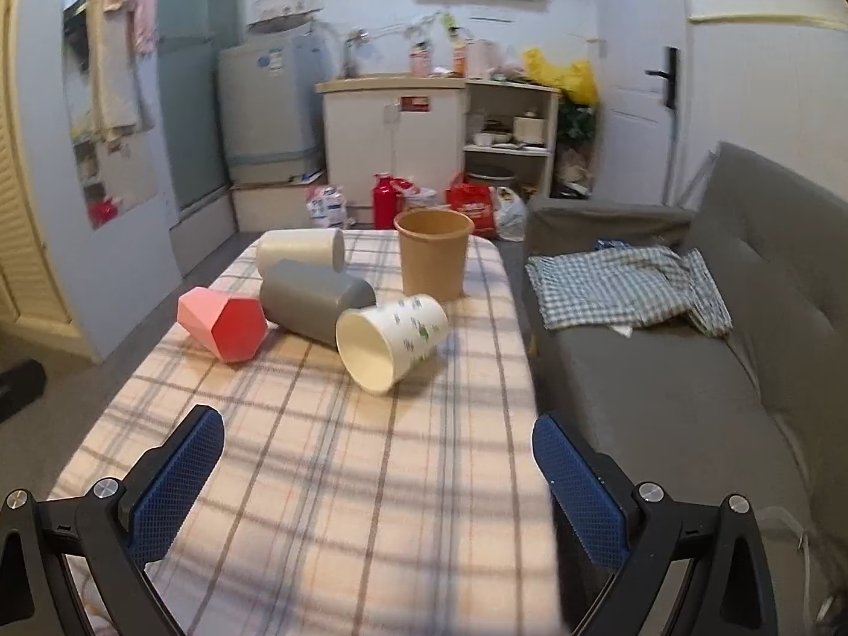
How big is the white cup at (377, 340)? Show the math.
True span ~ 9.8 cm
Edge pixels: (346, 368), (429, 296)
Span in the image = sqrt((429 - 346)**2 + (368 - 296)**2) = 110 px
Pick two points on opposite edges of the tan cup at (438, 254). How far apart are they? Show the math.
True span ~ 7.3 cm
Edge pixels: (400, 248), (465, 259)
Span in the image = sqrt((465 - 400)**2 + (259 - 248)**2) = 66 px
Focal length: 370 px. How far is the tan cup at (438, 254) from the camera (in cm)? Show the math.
Depth = focal length * true span / span in the image = 370 * 7.3 / 66 = 40.9 cm
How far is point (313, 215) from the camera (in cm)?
188.4
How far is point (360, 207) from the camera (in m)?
1.988
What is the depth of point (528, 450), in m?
0.250
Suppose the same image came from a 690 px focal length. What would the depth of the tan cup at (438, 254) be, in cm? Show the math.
Depth = focal length * true span / span in the image = 690 * 7.3 / 66 = 76.3 cm
